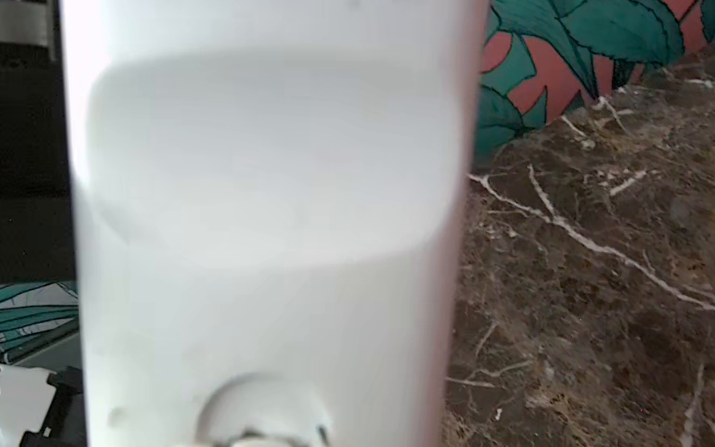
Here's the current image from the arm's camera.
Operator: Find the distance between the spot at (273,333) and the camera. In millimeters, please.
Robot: 61 millimeters
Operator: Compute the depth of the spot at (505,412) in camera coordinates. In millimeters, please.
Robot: 427 millimeters
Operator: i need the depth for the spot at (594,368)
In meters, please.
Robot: 0.436 meters
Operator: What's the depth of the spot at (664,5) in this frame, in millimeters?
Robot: 716 millimeters
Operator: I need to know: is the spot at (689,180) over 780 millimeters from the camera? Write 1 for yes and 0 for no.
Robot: 0
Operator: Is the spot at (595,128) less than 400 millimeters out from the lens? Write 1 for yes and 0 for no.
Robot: 0
